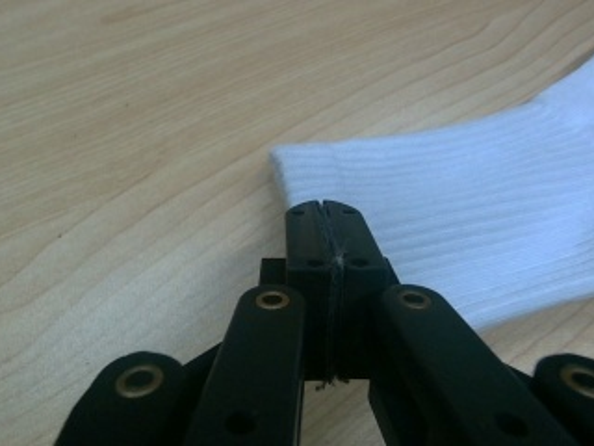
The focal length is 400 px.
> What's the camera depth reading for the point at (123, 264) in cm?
12.9 centimetres.
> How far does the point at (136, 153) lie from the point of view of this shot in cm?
14.9 centimetres.
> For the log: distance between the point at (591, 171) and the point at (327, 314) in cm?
10.7 centimetres.
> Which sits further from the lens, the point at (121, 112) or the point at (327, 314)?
The point at (121, 112).
